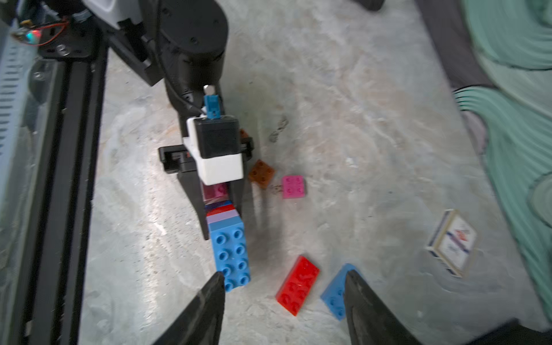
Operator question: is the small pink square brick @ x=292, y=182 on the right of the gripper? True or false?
True
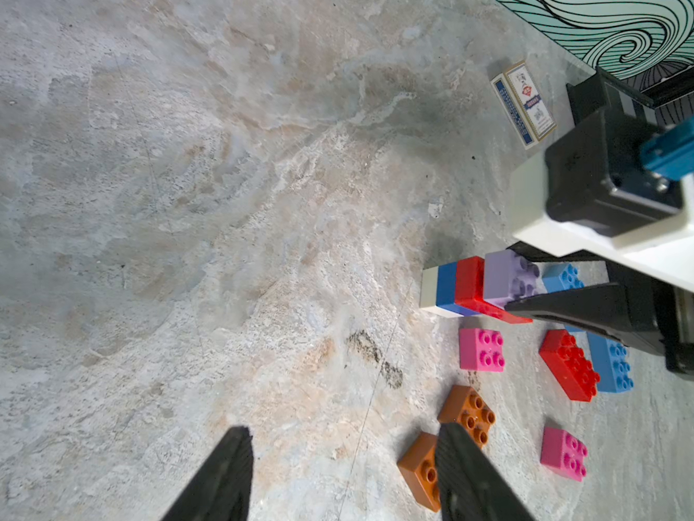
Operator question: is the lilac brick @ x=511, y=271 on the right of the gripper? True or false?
True
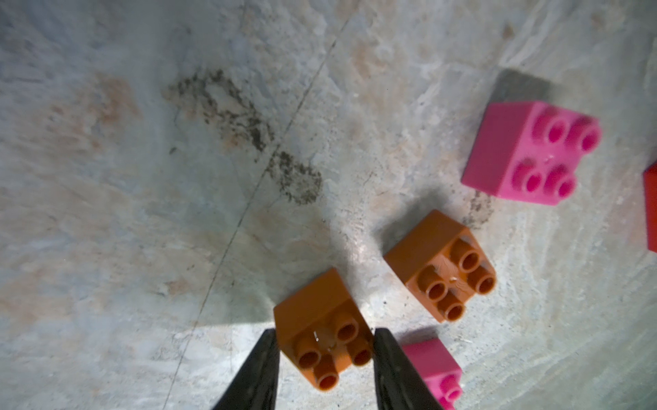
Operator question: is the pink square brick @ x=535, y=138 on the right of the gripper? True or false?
True
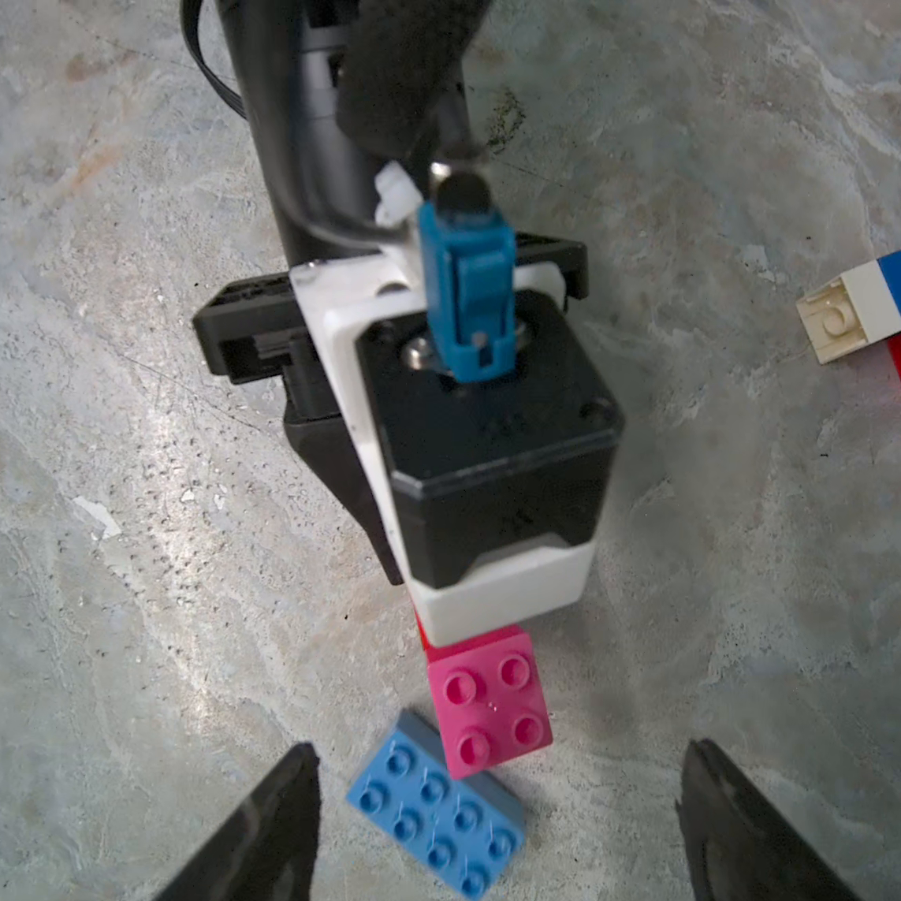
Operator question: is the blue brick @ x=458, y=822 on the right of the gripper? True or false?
False
